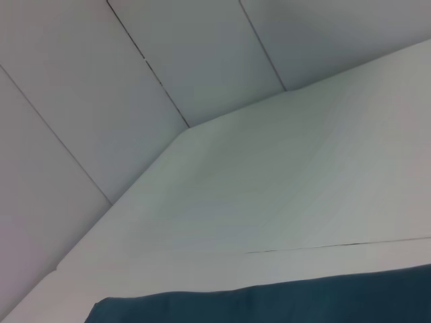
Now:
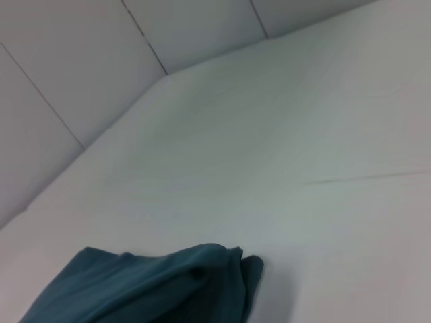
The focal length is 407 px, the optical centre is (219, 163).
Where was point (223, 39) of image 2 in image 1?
[242, 93]
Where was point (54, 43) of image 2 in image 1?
[82, 105]
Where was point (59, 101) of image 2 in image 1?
[87, 159]
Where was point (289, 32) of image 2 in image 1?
[307, 84]
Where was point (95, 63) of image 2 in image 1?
[121, 121]
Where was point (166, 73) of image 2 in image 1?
[188, 126]
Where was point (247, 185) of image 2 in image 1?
[275, 245]
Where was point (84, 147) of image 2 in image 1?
[110, 202]
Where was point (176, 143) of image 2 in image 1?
[201, 199]
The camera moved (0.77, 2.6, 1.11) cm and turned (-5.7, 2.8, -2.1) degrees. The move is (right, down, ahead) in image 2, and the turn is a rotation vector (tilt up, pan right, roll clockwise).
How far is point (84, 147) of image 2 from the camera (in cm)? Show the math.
Same point in image 1: (110, 202)
Lens distortion: small
Corrected for the turn = (110, 202) rotated by (5.7, -2.8, 2.1) degrees = (88, 157)
Parallax in y = 157 - 147 = 10 px
Pixels from centre = 157 - 163 = -6 px
Depth = (focal length × move down - pixels from centre × move ahead) / parallax = (407 × 2.6 - (-6) × 1.11) / 10 = (1058.2 - (-6.66)) / 10 = 1064.86 / 10 = 106.5 cm
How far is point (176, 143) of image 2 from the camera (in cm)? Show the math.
Same point in image 1: (201, 199)
Lens distortion: small
Corrected for the turn = (201, 199) rotated by (5.7, -2.8, 2.1) degrees = (181, 157)
Parallax in y = 157 - 143 = 14 px
Pixels from centre = 157 - 163 = -6 px
Depth = (focal length × move down - pixels from centre × move ahead) / parallax = (407 × 2.6 - (-6) × 1.11) / 14 = (1058.2 - (-6.66)) / 14 = 1064.86 / 14 = 76.1 cm
